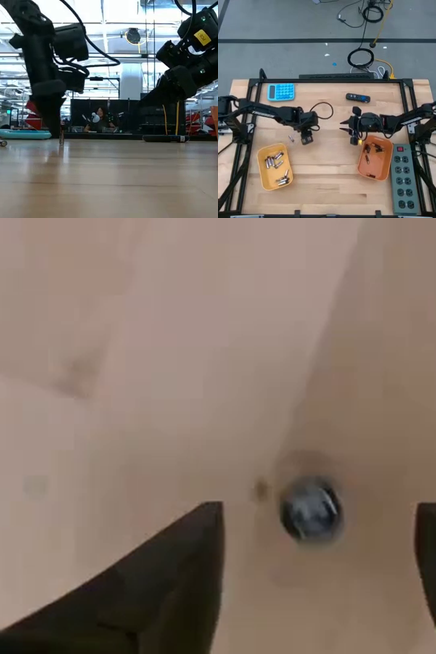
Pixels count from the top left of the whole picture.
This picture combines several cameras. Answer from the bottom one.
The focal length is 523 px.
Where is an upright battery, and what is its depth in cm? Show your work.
Pixel: (313, 509)
Edges: (310, 476), (310, 543)
Span in pixels = 543 - 476 = 67 px
True span: about 1.6 cm
Distance from the camera = focal length * true span / span in pixels = 523 * 1.6 / 67 = 12.5 cm
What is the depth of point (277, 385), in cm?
12.0
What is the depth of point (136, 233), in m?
0.118
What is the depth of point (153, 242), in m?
0.118
